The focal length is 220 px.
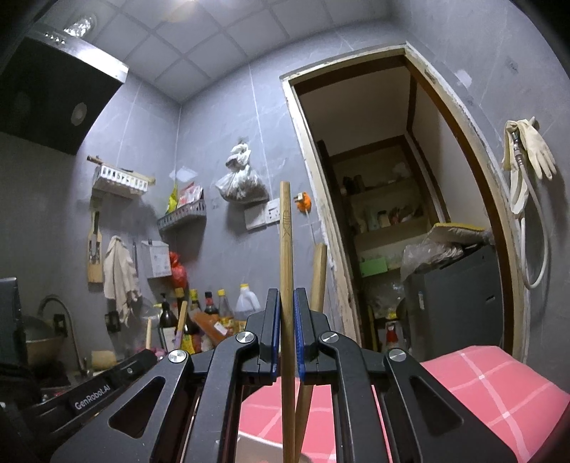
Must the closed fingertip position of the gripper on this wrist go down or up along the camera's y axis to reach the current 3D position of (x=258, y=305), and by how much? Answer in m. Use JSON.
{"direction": "down", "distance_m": 0.203}

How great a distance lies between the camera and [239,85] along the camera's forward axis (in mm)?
1066

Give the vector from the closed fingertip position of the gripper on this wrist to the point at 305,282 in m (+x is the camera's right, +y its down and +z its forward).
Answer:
(0.080, 0.122, 0.637)

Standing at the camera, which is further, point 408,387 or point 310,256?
point 310,256

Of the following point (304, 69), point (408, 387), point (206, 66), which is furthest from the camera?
point (206, 66)

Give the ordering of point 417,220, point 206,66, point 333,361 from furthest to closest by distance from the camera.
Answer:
point 417,220 → point 206,66 → point 333,361

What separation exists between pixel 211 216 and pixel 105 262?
52.6 cm

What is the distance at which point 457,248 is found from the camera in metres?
0.921

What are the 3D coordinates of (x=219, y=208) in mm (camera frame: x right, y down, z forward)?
(-285, -131, 960)

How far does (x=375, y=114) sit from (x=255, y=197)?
153.7cm

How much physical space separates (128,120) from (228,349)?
1.336 m

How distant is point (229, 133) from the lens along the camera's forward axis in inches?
40.01

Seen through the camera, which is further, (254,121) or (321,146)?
(321,146)

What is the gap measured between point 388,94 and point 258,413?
6.550 feet

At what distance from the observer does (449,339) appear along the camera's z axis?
0.776 meters

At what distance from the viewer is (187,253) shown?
1010 millimetres

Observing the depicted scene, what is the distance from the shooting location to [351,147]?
2.021m

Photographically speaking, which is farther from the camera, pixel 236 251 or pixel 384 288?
pixel 384 288

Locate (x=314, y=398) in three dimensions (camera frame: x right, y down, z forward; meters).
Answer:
(0.054, 0.280, 0.303)

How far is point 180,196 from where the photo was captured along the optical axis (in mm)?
998

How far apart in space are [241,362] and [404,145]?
2.315 meters

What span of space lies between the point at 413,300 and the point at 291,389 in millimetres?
1332

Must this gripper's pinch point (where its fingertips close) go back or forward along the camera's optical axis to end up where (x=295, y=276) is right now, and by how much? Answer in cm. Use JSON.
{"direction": "forward", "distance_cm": 65.2}

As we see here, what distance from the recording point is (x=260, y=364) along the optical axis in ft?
0.229

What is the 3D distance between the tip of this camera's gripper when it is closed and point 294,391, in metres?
0.056

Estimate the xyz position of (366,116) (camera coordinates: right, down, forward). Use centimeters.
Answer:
(74.7, -108.7, 165.4)

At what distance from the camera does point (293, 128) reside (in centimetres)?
87.2
